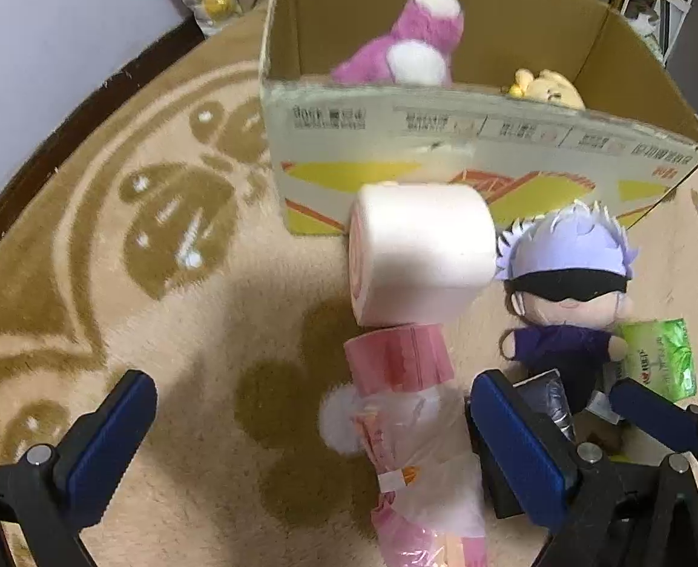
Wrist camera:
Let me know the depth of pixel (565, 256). I'd say 16.8 centimeters.
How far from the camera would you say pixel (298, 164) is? The camera is 14.7 centimeters from pixel (298, 164).
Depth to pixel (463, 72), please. 25.3 centimeters.
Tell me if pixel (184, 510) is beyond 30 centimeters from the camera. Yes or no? no
